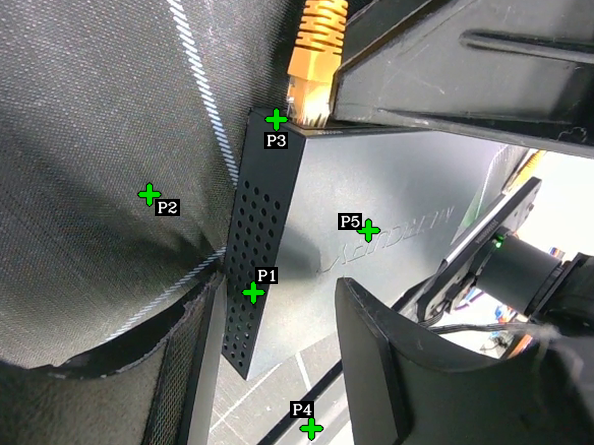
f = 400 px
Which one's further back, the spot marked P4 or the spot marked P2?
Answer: the spot marked P4
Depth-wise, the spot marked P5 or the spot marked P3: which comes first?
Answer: the spot marked P3
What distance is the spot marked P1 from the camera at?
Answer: 13.9 cm
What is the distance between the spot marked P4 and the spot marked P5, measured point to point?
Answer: 22.8 cm
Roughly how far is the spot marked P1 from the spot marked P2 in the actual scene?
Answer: 5.1 cm
